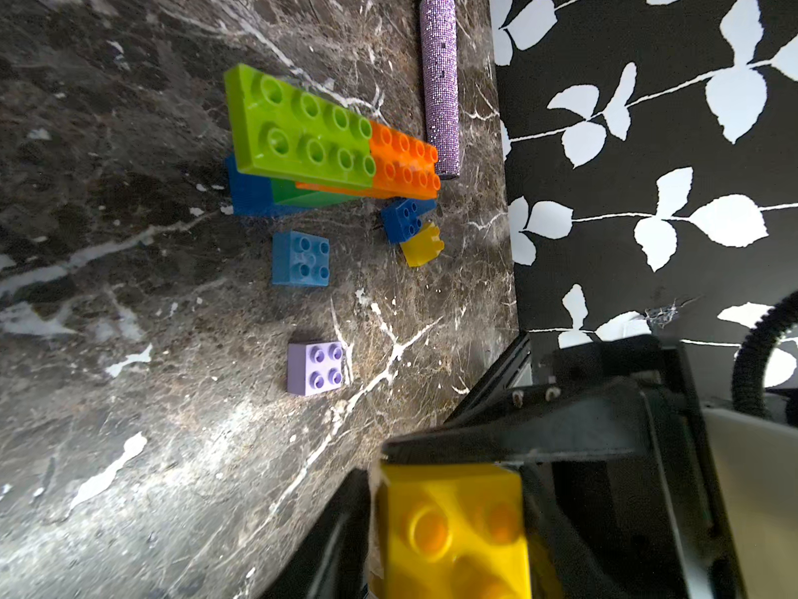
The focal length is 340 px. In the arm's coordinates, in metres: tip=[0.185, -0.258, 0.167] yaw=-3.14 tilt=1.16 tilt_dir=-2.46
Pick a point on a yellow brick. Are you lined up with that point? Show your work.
Yellow brick: pixel (452, 522)
Where the gripper would land, going straight down: (169, 419)
Offset right in the image ≈ -0.015 m, after correcting for the viewing angle (in raw pixels, the point is right of the landing spot)
Offset up in the image ≈ -0.002 m
Image right, in the arm's axes = (cos(yaw), sin(yaw)) = (cos(-3.14), sin(-3.14)) = (-1.000, -0.002)
Image up, in the arm's axes = (-sin(yaw), cos(yaw)) = (0.002, -1.000)
Move = offset right · image right + offset up · image up = -0.015 · (-1.000, -0.002) + (-0.002) · (0.002, -1.000) = (0.015, 0.002) m
Target = tip + move = (0.185, -0.258) + (0.015, 0.002) = (0.200, -0.256) m
Length of the move = √(0.015² + 0.002²) = 0.015 m
Lined up (within 0.02 m)? 0.015 < 0.02, so yes
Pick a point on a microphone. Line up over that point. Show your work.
Microphone: pixel (439, 78)
Where the gripper would land, going straight down: (169, 419)
Offset right in the image ≈ 0.211 m
Offset up in the image ≈ 0.311 m
Image right, in the arm's axes = (cos(yaw), sin(yaw)) = (cos(-3.14), sin(-3.14)) = (-1.000, -0.002)
Image up, in the arm's axes = (-sin(yaw), cos(yaw)) = (0.002, -1.000)
Move = offset right · image right + offset up · image up = 0.211 · (-1.000, -0.002) + 0.311 · (0.002, -1.000) = (-0.210, -0.311) m
Target = tip + move = (0.185, -0.258) + (-0.210, -0.311) = (-0.025, -0.569) m
Length of the move = √((-0.210)² + (-0.311)²) = 0.375 m
Lined up to begin with (within 0.02 m)? 0.375 ≥ 0.02, so no
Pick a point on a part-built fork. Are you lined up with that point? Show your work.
Part-built fork: pixel (327, 140)
Where the gripper would land, going straight down: (169, 419)
Offset right in the image ≈ 0.003 m
Offset up in the image ≈ 0.115 m
Image right, in the arm's axes = (cos(yaw), sin(yaw)) = (cos(-3.14), sin(-3.14)) = (-1.000, -0.002)
Image up, in the arm's axes = (-sin(yaw), cos(yaw)) = (0.002, -1.000)
Move = offset right · image right + offset up · image up = 0.003 · (-1.000, -0.002) + 0.115 · (0.002, -1.000) = (-0.003, -0.115) m
Target = tip + move = (0.185, -0.258) + (-0.003, -0.115) = (0.182, -0.373) m
Length of the move = √((-0.003)² + (-0.115)²) = 0.115 m
Lined up (within 0.02 m)? 0.115 ≥ 0.02, so no
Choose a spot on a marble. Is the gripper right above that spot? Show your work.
Marble: pixel (119, 310)
Where the gripper would land, going straight down: (169, 419)
Offset right in the image ≈ -0.026 m
Offset up in the image ≈ 0.050 m
Image right, in the arm's axes = (cos(yaw), sin(yaw)) = (cos(-3.14), sin(-3.14)) = (-1.000, -0.002)
Image up, in the arm's axes = (-sin(yaw), cos(yaw)) = (0.002, -1.000)
Move = offset right · image right + offset up · image up = -0.026 · (-1.000, -0.002) + 0.050 · (0.002, -1.000) = (0.026, -0.050) m
Target = tip + move = (0.185, -0.258) + (0.026, -0.050) = (0.211, -0.308) m
Length of the move = √(0.026² + (-0.050)²) = 0.056 m
Lined up (within 0.02 m)? 0.056 ≥ 0.02, so no
